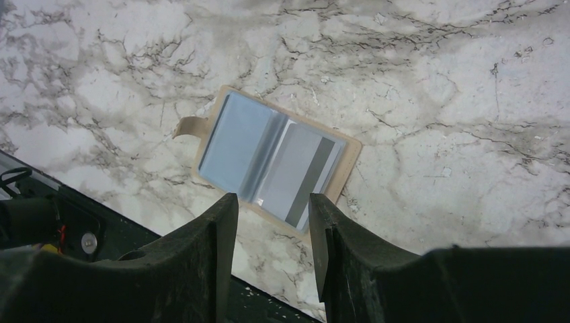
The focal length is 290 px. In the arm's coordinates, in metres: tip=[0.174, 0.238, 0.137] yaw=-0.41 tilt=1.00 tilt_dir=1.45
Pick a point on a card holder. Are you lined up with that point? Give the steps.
Card holder: at (271, 157)
Where the gripper would land if lowered straight down: (334, 191)
Offset right in the image: about -0.057 m
Offset up in the image: about 0.032 m
Image right, in the arm's axes = (cos(yaw), sin(yaw)) = (cos(-0.41), sin(-0.41)) = (0.917, -0.399)
Image up, in the arm's axes = (-sin(yaw), cos(yaw)) = (0.399, 0.917)
Move = offset right * image right + offset up * image up = -0.057 * (0.917, -0.399) + 0.032 * (0.399, 0.917) = (-0.040, 0.052) m
Target = tip + move = (0.174, 0.238) + (-0.040, 0.052) = (0.134, 0.290) m
Distance to move = sqrt((-0.040)^2 + 0.052^2) = 0.066 m
Lined up (within 0.02 m)? 0.066 >= 0.02, so no
